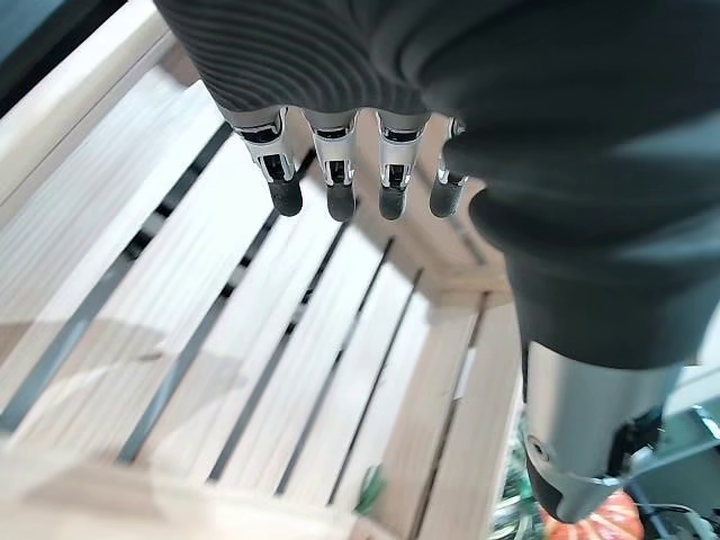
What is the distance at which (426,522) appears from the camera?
0.386 m

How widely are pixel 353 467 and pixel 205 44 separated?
46.5cm

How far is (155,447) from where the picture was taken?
0.953 ft

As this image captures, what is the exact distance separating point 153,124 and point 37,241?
123mm

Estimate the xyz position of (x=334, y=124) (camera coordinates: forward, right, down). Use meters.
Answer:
(0.114, -0.011, -0.054)

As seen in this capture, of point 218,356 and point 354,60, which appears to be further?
point 218,356

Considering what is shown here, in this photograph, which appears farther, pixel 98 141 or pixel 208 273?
pixel 208 273

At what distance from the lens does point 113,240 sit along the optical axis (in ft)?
0.883

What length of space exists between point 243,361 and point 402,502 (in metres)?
0.249

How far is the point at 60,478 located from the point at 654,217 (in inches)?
12.23

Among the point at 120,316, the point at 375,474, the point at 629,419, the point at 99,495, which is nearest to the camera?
the point at 629,419

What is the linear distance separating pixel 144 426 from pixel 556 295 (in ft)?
1.070

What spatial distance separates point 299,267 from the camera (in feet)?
1.272

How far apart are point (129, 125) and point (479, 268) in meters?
0.425

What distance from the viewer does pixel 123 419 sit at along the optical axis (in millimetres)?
276

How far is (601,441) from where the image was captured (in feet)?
0.331

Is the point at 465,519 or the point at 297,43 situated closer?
the point at 297,43

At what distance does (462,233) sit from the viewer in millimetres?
455

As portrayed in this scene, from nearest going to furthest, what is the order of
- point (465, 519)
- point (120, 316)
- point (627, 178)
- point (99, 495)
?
point (627, 178)
point (99, 495)
point (120, 316)
point (465, 519)

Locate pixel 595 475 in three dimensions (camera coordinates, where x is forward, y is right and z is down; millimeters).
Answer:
(109, 71, 57)

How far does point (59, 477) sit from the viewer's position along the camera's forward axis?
214 millimetres

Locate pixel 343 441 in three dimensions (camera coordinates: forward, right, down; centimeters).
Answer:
(44.0, -3.0, 18.9)

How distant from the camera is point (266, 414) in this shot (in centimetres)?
36.8
